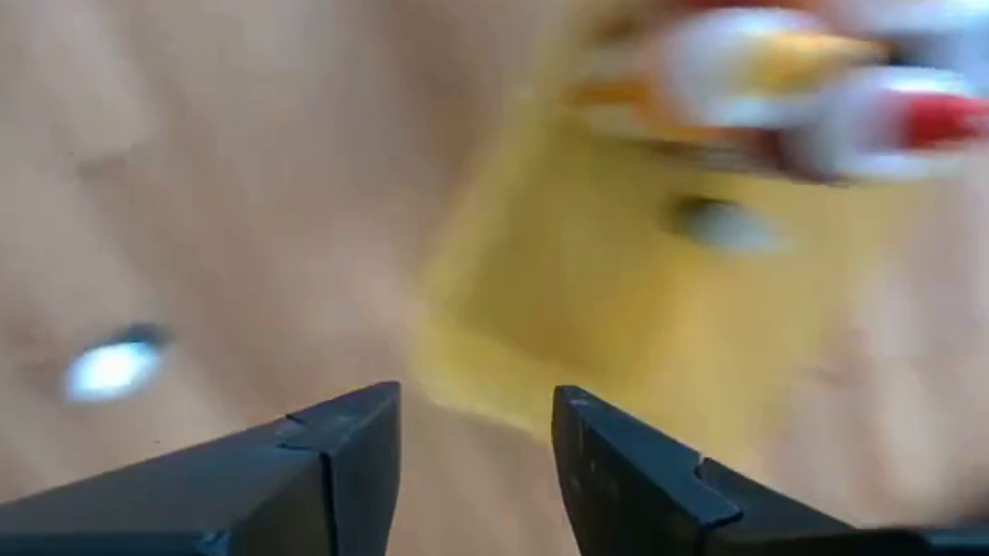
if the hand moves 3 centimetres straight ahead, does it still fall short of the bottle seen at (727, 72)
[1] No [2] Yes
[2]
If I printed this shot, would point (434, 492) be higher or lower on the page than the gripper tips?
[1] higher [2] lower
[2]
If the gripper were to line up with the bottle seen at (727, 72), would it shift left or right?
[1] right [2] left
[1]
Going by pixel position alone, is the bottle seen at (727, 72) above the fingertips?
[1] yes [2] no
[1]
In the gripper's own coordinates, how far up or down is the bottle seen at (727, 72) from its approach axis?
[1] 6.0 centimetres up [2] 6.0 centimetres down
[1]
